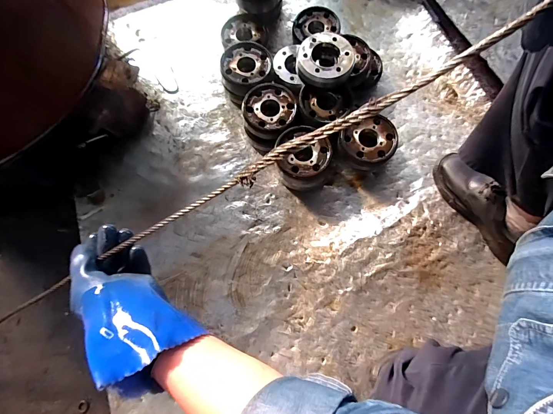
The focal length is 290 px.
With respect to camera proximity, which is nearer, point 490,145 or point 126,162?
point 490,145

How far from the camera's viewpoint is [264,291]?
592 mm

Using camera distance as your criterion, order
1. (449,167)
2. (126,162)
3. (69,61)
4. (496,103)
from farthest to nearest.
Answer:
(126,162), (449,167), (69,61), (496,103)

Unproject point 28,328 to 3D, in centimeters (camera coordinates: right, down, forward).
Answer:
(-50.8, 24.9, 59.2)

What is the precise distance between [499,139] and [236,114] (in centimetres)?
53.3

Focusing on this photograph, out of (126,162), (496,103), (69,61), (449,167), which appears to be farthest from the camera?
(126,162)

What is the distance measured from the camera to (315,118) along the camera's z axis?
0.629 meters

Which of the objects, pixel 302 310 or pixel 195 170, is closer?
pixel 302 310

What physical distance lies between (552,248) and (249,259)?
18.85 inches

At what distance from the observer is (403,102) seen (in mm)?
701

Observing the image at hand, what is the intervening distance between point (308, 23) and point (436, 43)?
31.0 centimetres

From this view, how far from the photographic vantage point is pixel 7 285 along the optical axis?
609mm

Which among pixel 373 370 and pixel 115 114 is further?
pixel 115 114

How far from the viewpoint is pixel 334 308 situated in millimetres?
590

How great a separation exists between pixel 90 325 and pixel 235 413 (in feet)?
0.527

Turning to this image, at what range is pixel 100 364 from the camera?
0.248 metres

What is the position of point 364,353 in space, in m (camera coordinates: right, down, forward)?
(0.174, 0.289, 0.569)

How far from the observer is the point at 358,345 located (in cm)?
57.2

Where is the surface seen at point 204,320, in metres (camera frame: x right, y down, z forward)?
(-0.144, 0.228, 0.577)

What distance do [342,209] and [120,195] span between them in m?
0.501

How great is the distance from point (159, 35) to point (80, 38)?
0.298m

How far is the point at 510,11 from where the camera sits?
0.726 meters

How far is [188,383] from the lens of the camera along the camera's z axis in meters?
0.266
